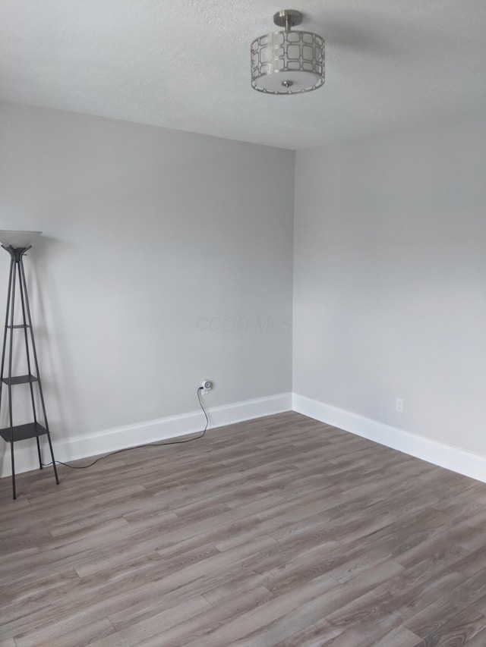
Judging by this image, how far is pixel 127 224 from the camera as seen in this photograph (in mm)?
3809

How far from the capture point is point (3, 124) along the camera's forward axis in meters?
3.25

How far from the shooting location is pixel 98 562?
99.3 inches

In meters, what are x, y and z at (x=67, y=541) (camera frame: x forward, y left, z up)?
(2.70, 0.94, -1.17)

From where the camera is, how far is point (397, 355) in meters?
3.91

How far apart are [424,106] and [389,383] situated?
202cm

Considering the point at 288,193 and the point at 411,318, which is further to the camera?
the point at 288,193

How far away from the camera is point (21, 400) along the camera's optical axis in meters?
3.49

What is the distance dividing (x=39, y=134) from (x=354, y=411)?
127 inches

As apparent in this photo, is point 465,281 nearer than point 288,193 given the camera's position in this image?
Yes

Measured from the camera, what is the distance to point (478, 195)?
3.29 meters

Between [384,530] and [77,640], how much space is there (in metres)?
1.65

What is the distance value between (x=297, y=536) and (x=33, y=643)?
53.4 inches

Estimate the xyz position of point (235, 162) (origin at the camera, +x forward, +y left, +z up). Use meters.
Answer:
(4.32, 0.07, 1.38)

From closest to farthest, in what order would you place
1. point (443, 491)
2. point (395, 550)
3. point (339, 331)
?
point (395, 550) → point (443, 491) → point (339, 331)

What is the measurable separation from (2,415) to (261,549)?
199 cm

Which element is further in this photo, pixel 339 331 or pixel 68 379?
pixel 339 331

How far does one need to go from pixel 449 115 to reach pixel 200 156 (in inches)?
74.4

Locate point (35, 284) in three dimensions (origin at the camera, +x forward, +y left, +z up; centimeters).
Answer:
(347, 144, 27)

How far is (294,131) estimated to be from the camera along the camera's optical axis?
155 inches

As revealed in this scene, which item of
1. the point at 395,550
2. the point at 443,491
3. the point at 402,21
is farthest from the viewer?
the point at 443,491

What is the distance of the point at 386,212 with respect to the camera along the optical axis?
3930mm

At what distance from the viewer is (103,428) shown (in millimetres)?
3863
